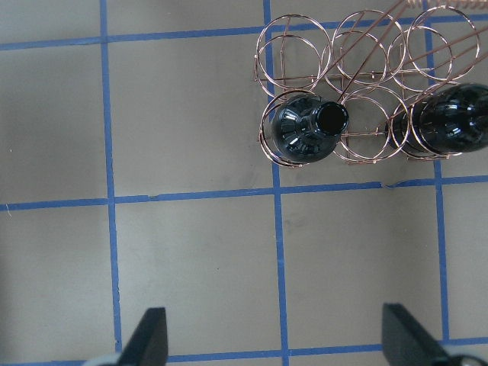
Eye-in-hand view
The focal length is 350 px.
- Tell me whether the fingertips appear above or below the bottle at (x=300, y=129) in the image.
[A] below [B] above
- A
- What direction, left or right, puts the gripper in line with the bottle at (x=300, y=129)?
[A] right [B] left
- A
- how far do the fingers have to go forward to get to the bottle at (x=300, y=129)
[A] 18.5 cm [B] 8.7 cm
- A
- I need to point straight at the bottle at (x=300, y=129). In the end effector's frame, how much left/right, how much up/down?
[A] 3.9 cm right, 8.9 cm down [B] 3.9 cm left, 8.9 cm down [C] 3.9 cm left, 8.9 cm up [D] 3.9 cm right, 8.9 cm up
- D
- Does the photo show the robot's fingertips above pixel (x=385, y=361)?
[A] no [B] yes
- B
